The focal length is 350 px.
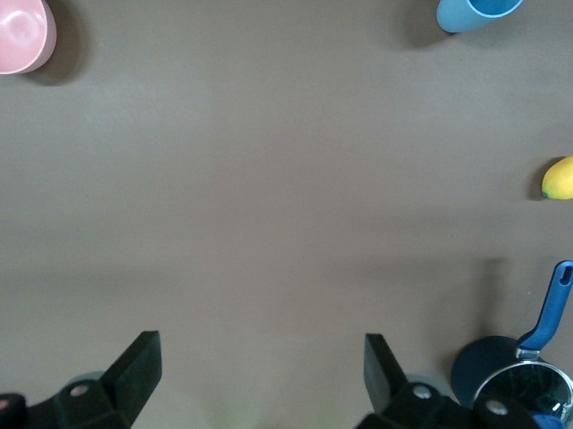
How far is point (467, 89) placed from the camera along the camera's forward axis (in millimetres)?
531

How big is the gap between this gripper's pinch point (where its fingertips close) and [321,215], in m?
0.41

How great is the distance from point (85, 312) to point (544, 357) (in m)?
0.83

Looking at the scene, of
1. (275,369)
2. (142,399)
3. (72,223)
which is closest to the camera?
(142,399)

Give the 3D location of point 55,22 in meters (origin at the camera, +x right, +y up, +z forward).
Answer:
(-0.340, 0.282, 0.500)

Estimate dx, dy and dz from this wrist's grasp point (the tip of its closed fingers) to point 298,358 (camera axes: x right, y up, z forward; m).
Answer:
(0.029, -0.199, 0.461)

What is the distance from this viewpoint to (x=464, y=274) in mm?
596

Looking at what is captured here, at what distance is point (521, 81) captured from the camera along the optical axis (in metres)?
0.53

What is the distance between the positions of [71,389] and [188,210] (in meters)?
0.47

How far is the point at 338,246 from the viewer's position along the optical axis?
22.82 inches

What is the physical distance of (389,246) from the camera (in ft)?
1.91

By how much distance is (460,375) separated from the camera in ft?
1.98

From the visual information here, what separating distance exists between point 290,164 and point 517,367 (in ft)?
1.67

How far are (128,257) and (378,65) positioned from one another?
504 mm

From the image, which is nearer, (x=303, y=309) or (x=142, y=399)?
(x=142, y=399)

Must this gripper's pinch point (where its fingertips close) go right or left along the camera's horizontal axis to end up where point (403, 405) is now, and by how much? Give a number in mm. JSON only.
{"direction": "right", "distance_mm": 44}

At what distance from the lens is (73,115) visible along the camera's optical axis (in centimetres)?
52.8

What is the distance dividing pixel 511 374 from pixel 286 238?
1.493ft

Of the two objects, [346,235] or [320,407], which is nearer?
[346,235]

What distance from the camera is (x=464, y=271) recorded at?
1.951 feet

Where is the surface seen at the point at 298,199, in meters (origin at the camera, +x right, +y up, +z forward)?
(0.016, 0.026, 0.560)

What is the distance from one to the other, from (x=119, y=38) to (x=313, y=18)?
28.8cm

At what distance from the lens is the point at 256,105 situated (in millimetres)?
528

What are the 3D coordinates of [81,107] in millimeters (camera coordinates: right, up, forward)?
(-317, 166, 525)

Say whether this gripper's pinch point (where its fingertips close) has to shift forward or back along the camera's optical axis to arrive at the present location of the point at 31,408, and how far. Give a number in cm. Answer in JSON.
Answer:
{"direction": "back", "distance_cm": 5.9}

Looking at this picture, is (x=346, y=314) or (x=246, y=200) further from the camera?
(x=346, y=314)

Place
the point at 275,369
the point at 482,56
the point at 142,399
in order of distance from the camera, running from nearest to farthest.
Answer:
the point at 142,399 < the point at 482,56 < the point at 275,369
